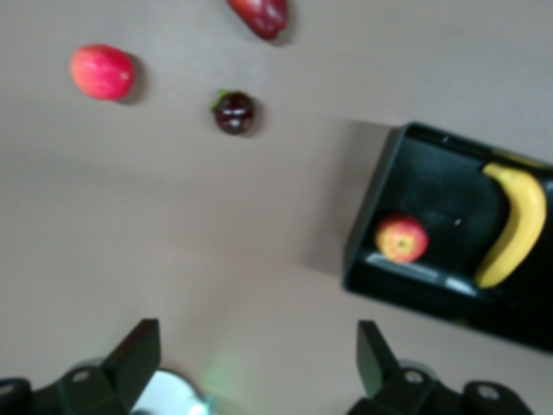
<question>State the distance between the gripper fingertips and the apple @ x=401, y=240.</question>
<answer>36.0 cm from the fingertips.</answer>
